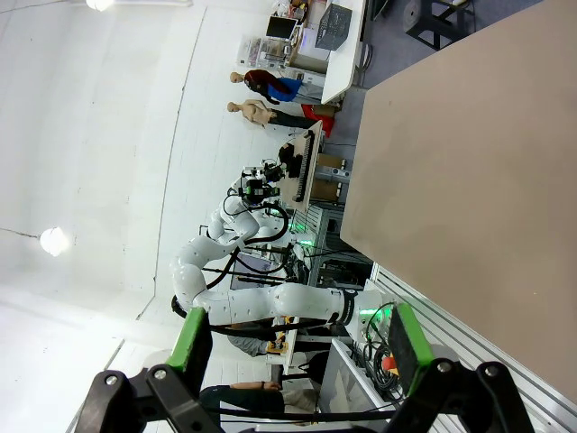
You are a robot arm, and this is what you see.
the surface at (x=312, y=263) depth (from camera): 214 cm
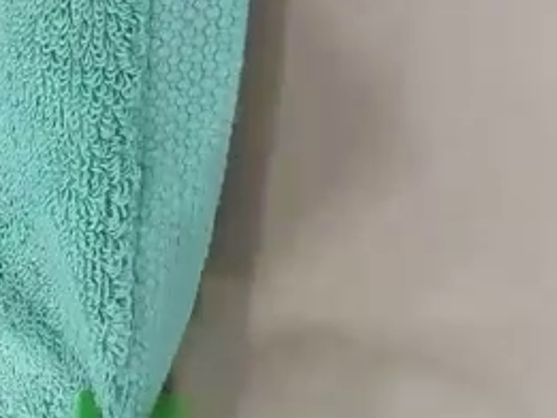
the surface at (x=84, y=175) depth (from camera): 13 cm
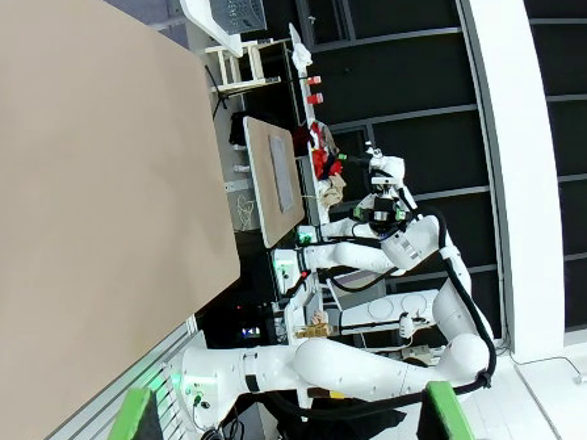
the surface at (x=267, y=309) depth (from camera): 236 cm
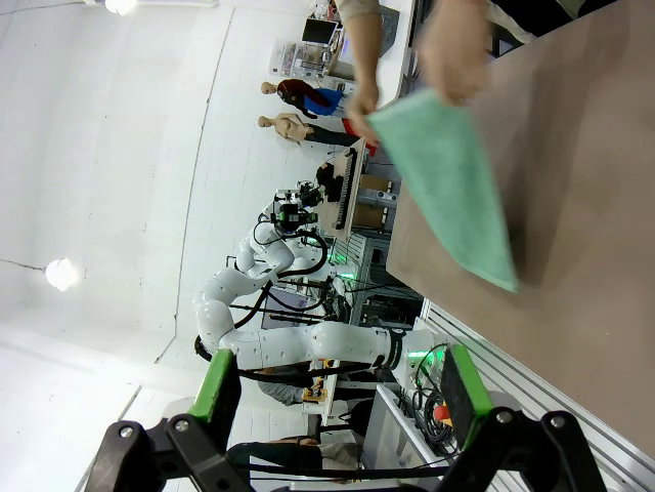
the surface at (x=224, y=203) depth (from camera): 522 cm
